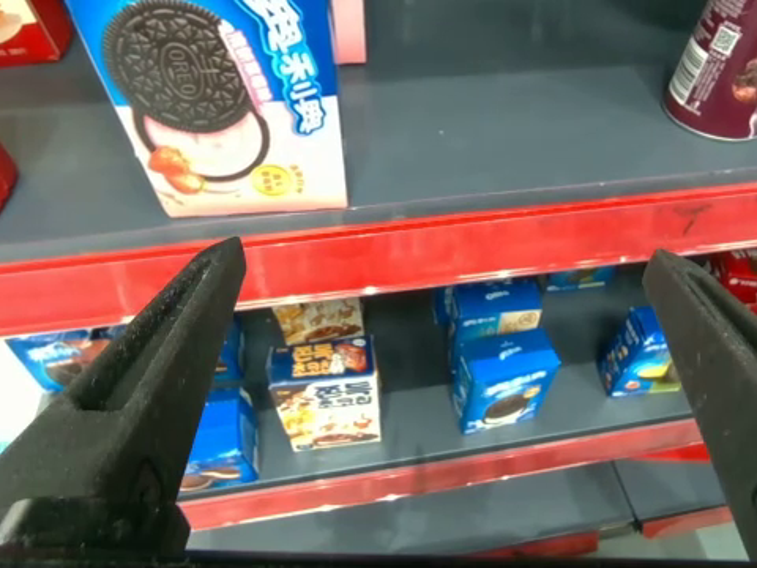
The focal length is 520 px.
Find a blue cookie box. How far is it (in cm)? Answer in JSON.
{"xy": [223, 448], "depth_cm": 53.7}
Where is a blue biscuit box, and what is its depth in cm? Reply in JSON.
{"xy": [510, 363], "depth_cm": 55.7}
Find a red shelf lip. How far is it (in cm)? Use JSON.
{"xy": [13, 298], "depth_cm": 26.7}
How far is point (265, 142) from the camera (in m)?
0.242
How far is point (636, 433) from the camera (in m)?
0.659
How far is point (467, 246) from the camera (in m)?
0.294
